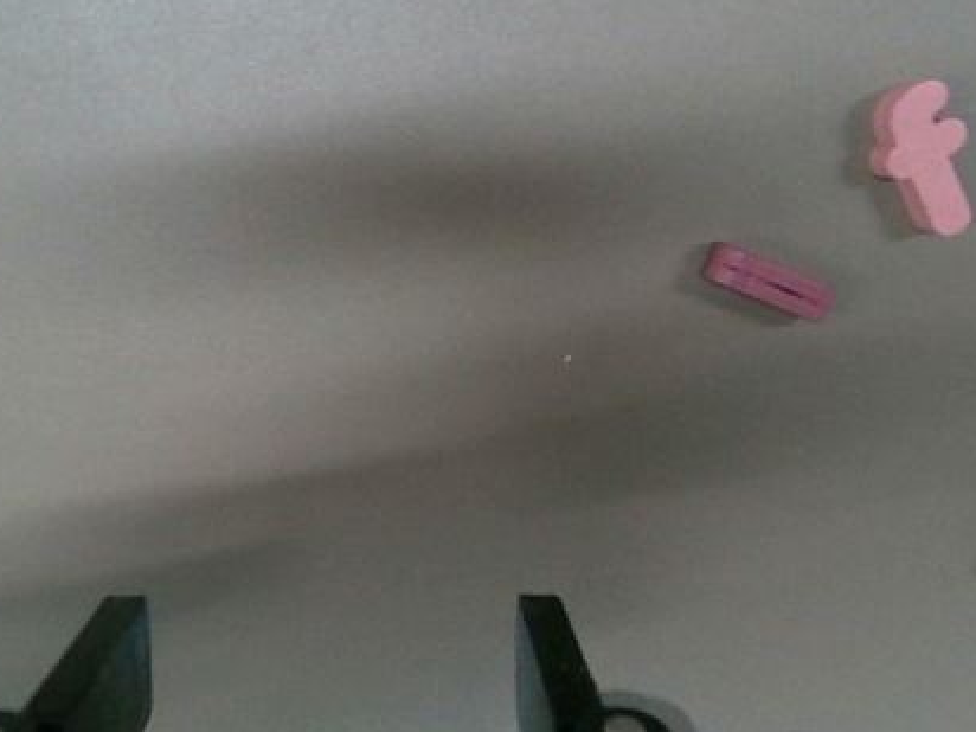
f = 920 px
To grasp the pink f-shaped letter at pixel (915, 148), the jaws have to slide right.
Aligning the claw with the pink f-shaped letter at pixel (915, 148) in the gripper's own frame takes 4.7 inches right and 3.5 inches up.
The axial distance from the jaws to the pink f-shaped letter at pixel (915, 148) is 1.2 inches.
